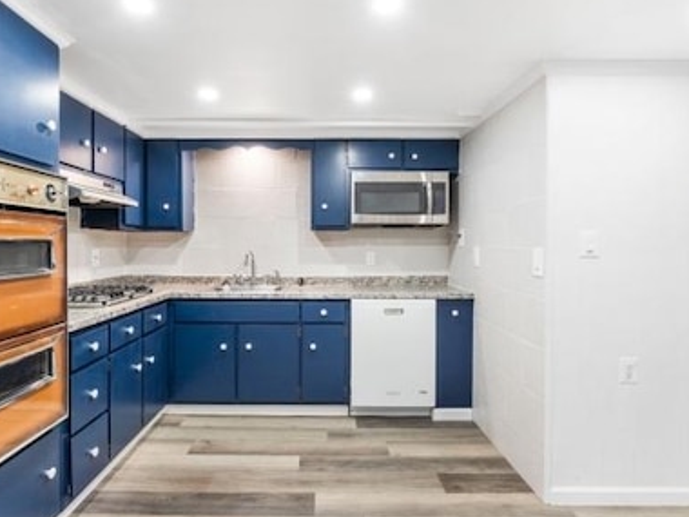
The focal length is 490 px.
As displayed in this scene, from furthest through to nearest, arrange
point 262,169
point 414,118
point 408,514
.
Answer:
point 262,169, point 414,118, point 408,514

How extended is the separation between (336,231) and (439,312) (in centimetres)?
116

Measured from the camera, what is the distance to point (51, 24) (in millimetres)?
2037

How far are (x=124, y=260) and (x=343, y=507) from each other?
285cm

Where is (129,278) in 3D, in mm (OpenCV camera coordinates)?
(-1857, 167, 4183)

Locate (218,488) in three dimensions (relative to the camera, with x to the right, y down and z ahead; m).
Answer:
(-0.68, 1.23, 2.65)

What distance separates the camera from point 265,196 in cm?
431

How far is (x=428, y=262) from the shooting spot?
4359 mm

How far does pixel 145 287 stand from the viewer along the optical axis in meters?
3.78

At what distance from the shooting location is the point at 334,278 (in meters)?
4.35

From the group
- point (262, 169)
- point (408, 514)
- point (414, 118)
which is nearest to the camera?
point (408, 514)

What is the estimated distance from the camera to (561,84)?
249 cm

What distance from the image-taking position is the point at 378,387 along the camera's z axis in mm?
3779

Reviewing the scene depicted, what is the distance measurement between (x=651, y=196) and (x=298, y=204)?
267cm

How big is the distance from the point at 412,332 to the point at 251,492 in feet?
5.47

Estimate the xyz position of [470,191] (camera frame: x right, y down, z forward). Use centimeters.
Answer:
(96, -52, 379)

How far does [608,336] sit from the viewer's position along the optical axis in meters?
2.54

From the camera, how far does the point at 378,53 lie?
2391 millimetres

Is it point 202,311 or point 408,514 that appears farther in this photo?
point 202,311

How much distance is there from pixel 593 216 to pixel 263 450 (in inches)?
93.0

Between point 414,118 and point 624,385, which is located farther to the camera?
point 414,118

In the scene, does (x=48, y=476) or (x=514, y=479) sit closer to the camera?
(x=48, y=476)

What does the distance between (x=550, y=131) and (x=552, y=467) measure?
5.57 feet
